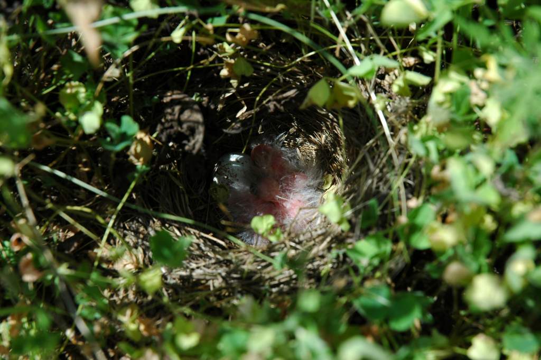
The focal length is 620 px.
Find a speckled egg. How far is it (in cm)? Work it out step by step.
Position in the image: (234, 172)
Edges: (214, 167), (252, 175)
Size in the image = sqrt((252 - 214)^2 + (175 - 167)^2) = 39 px
Real size: about 1.6 cm
Distance = focal length * real size / size in the image = 620 * 1.6 / 39 = 25.4 cm
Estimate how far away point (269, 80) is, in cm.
22.6
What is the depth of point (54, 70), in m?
0.193
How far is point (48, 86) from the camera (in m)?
0.194
